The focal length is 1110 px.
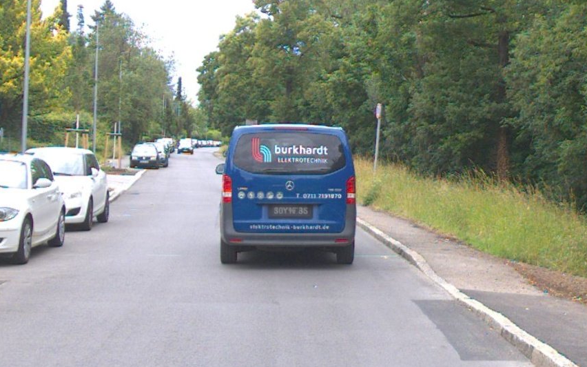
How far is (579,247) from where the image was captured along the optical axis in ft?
58.9

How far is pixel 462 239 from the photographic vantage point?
65.7ft

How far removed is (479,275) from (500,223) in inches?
230

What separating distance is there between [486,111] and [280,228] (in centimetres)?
3210

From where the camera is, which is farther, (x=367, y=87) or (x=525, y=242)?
(x=367, y=87)

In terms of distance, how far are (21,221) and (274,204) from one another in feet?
11.2

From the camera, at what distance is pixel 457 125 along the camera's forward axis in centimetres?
4712

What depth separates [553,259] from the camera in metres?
17.5

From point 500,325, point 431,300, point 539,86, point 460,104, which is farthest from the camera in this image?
point 460,104

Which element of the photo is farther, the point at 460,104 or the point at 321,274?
the point at 460,104

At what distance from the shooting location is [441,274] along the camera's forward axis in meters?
14.2

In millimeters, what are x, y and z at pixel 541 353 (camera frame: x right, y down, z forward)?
(1900, 1242, 8440)

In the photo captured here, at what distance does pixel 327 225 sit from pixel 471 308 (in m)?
3.59

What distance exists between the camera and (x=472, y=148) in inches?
1911

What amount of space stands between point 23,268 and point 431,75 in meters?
36.9

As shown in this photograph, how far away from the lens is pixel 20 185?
15.8 m

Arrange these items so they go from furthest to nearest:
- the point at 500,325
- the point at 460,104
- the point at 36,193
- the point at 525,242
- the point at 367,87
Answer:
the point at 367,87, the point at 460,104, the point at 525,242, the point at 36,193, the point at 500,325

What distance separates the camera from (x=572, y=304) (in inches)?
468

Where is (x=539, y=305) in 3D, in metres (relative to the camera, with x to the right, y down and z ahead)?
(2.52, 1.20, 11.29)

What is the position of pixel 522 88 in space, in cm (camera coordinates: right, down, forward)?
(843, -332, 4046)

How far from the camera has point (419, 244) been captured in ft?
58.1

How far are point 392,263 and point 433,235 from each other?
4.83 m

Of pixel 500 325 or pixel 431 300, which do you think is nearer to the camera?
pixel 500 325
